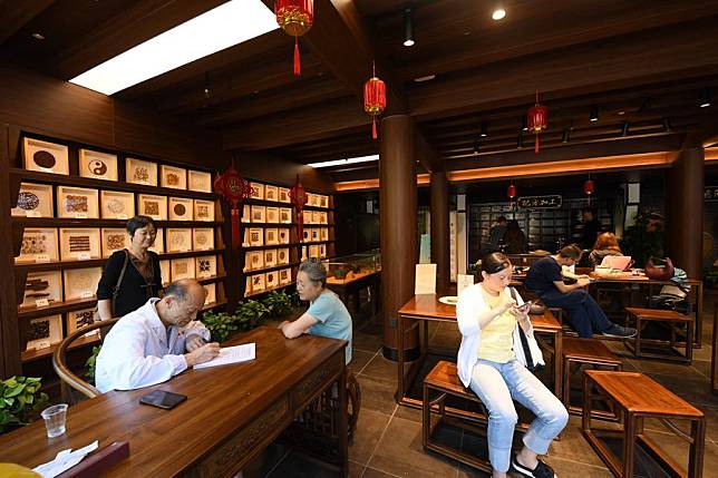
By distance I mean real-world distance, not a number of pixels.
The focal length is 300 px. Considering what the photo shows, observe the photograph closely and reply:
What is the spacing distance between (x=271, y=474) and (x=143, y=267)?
1794 millimetres

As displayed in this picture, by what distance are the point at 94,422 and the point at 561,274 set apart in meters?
3.84

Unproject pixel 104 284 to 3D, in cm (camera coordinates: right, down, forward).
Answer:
(-191, 34, 223)

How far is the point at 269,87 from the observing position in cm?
313

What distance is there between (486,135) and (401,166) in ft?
8.20

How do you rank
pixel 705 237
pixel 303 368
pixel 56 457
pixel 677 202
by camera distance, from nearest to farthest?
pixel 56 457
pixel 303 368
pixel 677 202
pixel 705 237

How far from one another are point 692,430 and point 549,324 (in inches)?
31.6

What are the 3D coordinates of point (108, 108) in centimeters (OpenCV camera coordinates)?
(-270, -141, 321)

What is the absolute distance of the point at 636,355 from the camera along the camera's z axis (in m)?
3.40

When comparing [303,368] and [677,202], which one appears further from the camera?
[677,202]

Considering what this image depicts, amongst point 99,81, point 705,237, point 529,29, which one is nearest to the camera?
point 529,29

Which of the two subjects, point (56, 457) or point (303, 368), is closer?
point (56, 457)

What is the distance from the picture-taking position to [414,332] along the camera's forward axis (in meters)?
3.44

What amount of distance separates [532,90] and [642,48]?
2.91 feet

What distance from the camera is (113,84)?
3.01 m

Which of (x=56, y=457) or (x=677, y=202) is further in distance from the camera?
(x=677, y=202)

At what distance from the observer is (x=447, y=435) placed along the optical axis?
220 cm

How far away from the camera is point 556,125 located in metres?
4.67

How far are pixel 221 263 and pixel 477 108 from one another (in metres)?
4.12

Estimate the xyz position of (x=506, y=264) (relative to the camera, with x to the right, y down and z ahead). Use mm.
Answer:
(937, 163, 1886)

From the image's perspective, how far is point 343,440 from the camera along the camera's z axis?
1.79m

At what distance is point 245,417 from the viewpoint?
1.07m

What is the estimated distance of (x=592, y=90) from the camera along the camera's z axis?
2.93m
